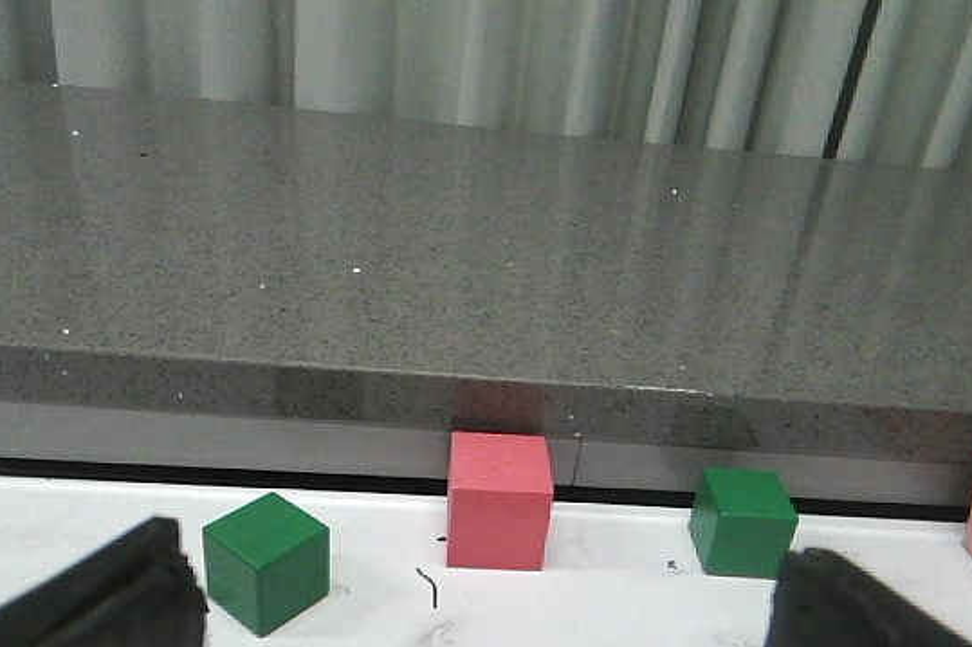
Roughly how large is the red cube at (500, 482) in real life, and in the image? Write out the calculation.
True span ~ 8.1 cm
Opposite edges: (496, 568), (503, 435)
Span in pixels = sqrt((503 - 496)**2 + (568 - 435)**2) = 133 px
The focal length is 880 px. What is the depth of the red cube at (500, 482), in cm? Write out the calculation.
Distance from the camera = focal length * true span / span in pixels = 880 * 8.1 / 133 = 53.6 cm
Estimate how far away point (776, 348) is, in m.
0.627
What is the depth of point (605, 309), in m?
0.656
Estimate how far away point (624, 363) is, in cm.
58.5
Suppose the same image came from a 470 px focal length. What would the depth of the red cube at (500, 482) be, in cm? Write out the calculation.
Distance from the camera = focal length * true span / span in pixels = 470 * 8.1 / 133 = 28.6 cm
